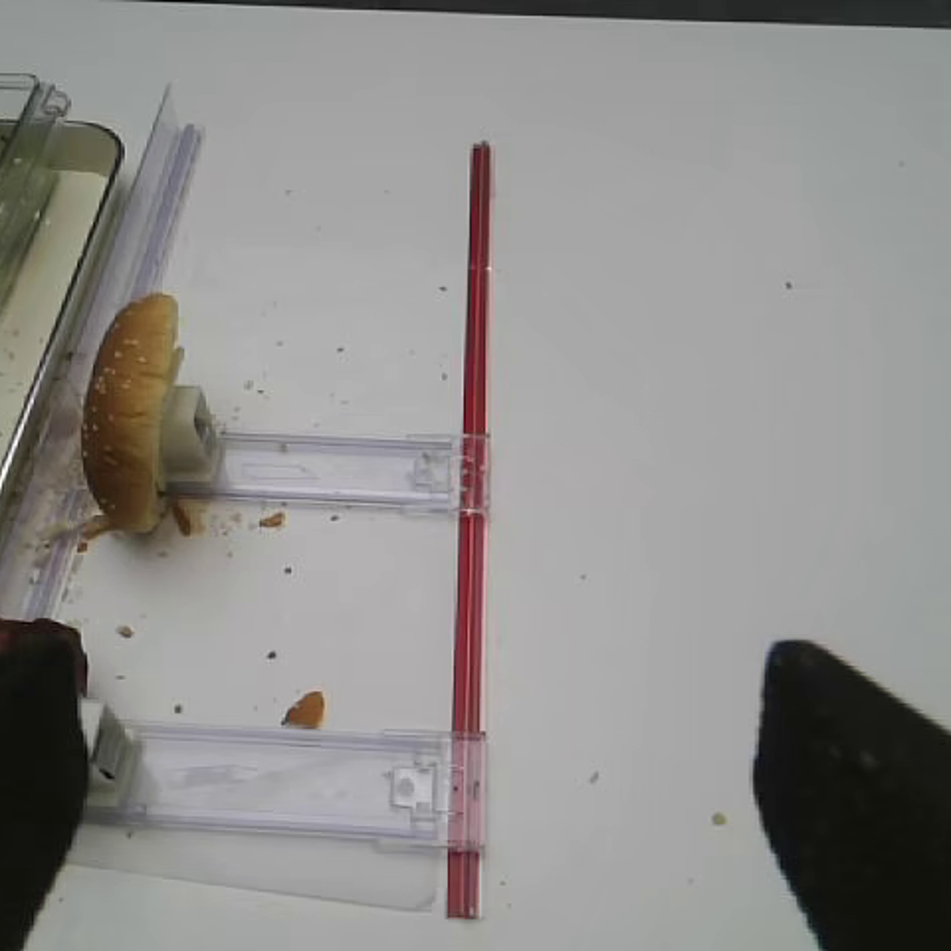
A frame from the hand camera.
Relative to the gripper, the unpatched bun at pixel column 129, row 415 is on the left.
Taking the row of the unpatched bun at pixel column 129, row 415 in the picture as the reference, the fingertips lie below it.
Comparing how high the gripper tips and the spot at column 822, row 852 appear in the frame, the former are higher.
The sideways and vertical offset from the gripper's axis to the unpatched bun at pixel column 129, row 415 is 3.9 inches left and 1.6 inches down.
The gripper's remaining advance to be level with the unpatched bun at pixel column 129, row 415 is 8.6 inches.
